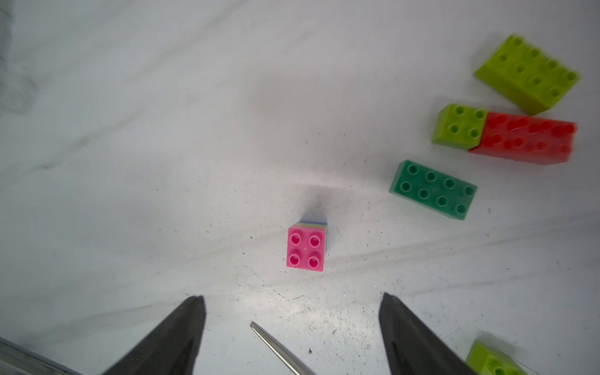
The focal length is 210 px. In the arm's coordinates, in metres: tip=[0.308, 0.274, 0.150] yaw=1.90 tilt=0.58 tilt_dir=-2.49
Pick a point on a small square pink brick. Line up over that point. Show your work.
Small square pink brick: at (307, 238)
Spot straight below the gripper: (313, 260)
Error right in the picture ≈ -0.005 m
Error up in the picture ≈ 0.016 m
Picture right, in the arm's axes = (cos(yaw), sin(yaw)) = (cos(1.90), sin(1.90)) = (-0.323, 0.946)
Picture up, in the arm's axes = (-sin(yaw), cos(yaw)) = (-0.946, -0.323)
Move = error right * picture right + error up * picture up = -0.005 * (-0.323, 0.946) + 0.016 * (-0.946, -0.323) = (-0.014, -0.010) m
Goal = tip + move = (0.308, 0.274) + (-0.014, -0.010) = (0.294, 0.264) m
Length of the move = sqrt((-0.014)^2 + (-0.010)^2) = 0.017 m
Lined up before the move (within 0.02 m)? 0.017 < 0.02, so yes
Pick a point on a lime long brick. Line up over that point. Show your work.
Lime long brick: at (528, 76)
Spot straight below the gripper: (313, 260)
Error right in the picture ≈ 0.187 m
Error up in the picture ≈ 0.152 m
Picture right, in the arm's axes = (cos(yaw), sin(yaw)) = (cos(1.90), sin(1.90)) = (-0.323, 0.946)
Picture up, in the arm's axes = (-sin(yaw), cos(yaw)) = (-0.946, -0.323)
Move = error right * picture right + error up * picture up = 0.187 * (-0.323, 0.946) + 0.152 * (-0.946, -0.323) = (-0.204, 0.128) m
Goal = tip + move = (0.308, 0.274) + (-0.204, 0.128) = (0.104, 0.402) m
Length of the move = sqrt((-0.204)^2 + 0.128^2) = 0.241 m
Lined up before the move (within 0.02 m)? 0.241 >= 0.02, so no
